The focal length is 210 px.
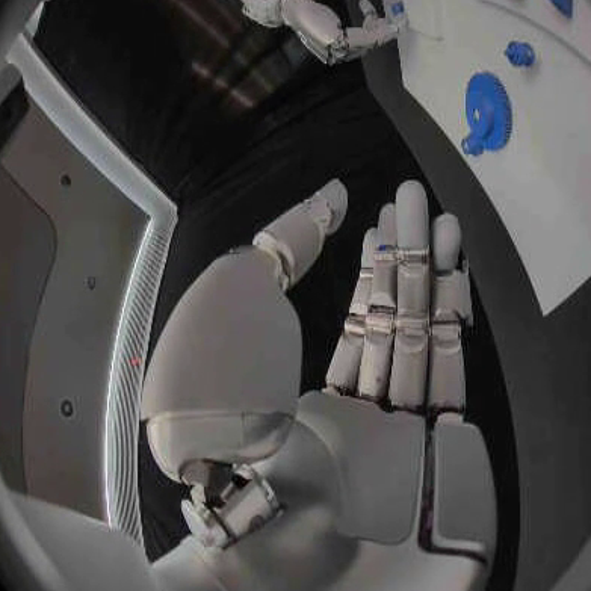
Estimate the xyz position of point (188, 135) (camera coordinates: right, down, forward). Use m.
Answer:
(-0.707, -0.795, 1.057)

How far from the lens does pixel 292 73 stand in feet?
2.623

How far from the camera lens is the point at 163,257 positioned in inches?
57.35

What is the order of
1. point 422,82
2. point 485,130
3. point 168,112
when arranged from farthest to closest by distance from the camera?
point 168,112
point 422,82
point 485,130

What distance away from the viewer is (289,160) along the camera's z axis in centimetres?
93.5

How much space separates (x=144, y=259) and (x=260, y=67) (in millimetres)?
1316

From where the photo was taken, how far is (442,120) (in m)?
0.195

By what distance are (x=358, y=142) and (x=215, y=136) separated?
900 mm

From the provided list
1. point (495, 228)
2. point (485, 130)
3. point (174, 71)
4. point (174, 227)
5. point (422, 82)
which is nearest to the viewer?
point (485, 130)

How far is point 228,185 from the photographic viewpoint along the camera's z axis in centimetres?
119.0

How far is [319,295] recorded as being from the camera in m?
0.688

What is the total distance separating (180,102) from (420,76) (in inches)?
49.63

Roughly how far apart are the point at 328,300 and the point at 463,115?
1.798ft

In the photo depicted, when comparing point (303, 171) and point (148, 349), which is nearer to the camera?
point (303, 171)

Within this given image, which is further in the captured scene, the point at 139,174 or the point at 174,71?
the point at 139,174

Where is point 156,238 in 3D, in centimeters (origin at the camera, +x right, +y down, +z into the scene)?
(-110.7, -33.8, 140.1)

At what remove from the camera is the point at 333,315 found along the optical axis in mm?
631

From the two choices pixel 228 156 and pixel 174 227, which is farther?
pixel 174 227

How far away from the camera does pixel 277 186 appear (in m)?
0.933

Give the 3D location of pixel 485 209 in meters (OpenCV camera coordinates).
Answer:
(0.229, -0.080, 0.170)

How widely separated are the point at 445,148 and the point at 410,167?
45.7 cm

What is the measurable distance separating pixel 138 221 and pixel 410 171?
1.743 metres

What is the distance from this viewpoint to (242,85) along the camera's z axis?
2.787ft
